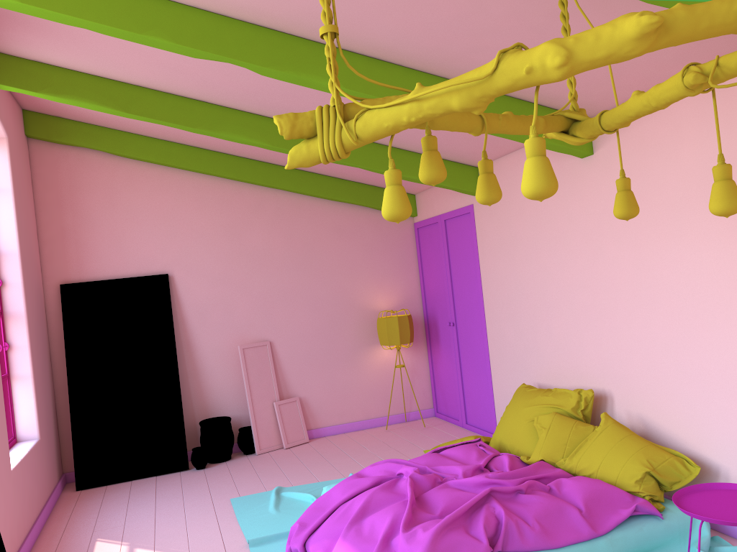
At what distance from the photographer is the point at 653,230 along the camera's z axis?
4423mm

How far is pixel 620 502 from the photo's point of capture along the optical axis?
13.3 ft

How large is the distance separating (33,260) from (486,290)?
4751 mm

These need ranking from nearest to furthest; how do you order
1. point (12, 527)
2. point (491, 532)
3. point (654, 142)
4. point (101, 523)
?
1. point (491, 532)
2. point (654, 142)
3. point (12, 527)
4. point (101, 523)

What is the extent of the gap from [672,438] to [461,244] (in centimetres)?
336

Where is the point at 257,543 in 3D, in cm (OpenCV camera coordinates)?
(-82, 192, 471)

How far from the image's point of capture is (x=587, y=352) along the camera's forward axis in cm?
526

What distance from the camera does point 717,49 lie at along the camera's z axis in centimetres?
365

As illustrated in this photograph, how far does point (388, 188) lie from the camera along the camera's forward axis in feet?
6.87

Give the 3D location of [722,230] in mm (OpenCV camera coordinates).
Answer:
(2157, -324, 3892)

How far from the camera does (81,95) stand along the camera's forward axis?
5508mm

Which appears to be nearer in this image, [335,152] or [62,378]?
[335,152]

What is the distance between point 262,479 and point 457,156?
379 cm

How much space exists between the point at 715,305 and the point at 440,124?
262 centimetres

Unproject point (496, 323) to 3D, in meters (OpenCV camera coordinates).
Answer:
(1.33, 0.42, 6.63)

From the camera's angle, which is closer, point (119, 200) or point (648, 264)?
point (648, 264)

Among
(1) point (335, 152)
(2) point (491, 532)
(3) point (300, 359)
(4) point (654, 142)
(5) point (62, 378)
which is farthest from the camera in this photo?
(3) point (300, 359)

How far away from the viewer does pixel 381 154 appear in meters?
6.34

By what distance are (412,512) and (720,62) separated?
3.02 metres

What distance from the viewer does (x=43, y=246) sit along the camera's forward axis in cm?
706

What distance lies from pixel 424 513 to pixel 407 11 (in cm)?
304

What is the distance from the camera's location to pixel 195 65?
16.4 ft

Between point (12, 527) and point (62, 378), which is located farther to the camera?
point (62, 378)
